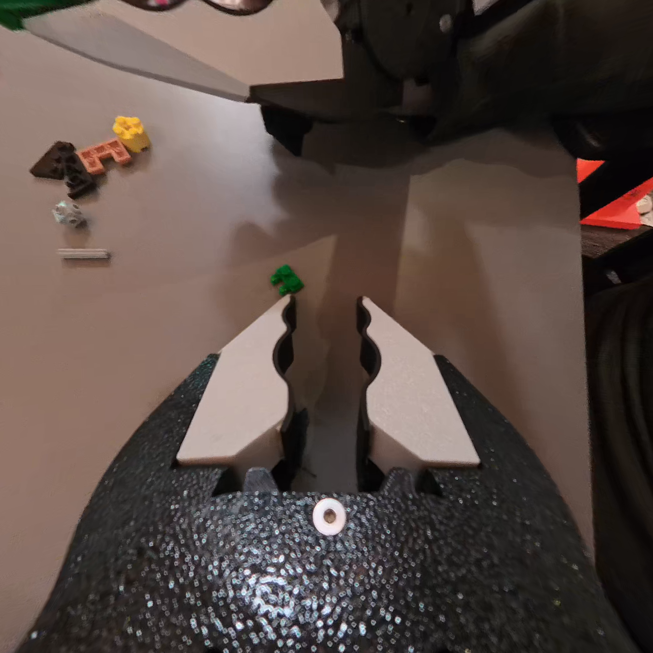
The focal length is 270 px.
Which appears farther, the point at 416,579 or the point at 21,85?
the point at 21,85

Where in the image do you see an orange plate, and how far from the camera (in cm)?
(90, 160), 15.8 cm

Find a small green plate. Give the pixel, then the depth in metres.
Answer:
[286,280], 0.154 metres

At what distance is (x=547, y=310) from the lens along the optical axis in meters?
0.173

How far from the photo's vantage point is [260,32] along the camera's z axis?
97 millimetres

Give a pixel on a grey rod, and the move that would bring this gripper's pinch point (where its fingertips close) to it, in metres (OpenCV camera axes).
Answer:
[84,253], offset (-0.128, -0.023, -0.008)

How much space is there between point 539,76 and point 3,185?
1.043ft

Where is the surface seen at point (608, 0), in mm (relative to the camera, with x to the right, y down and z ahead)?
(147, -170, 143)

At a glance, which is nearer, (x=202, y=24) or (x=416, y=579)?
(x=416, y=579)

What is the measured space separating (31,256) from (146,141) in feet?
0.299

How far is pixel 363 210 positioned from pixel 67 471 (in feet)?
0.671

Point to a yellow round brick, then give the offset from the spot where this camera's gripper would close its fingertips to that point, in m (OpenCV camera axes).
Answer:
(130, 133), offset (-0.113, -0.096, 0.006)

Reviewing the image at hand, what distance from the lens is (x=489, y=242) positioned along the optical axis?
181 millimetres

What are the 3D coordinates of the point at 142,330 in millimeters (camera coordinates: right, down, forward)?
(-96, 2, 142)

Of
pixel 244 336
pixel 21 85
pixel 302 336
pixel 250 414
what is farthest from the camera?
pixel 21 85

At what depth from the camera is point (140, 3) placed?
8.3 cm

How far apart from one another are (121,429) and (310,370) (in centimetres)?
9.3

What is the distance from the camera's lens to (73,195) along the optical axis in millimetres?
154

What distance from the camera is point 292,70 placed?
10.6 centimetres

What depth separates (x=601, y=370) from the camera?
0.217 meters

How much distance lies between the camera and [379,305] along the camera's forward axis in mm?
161
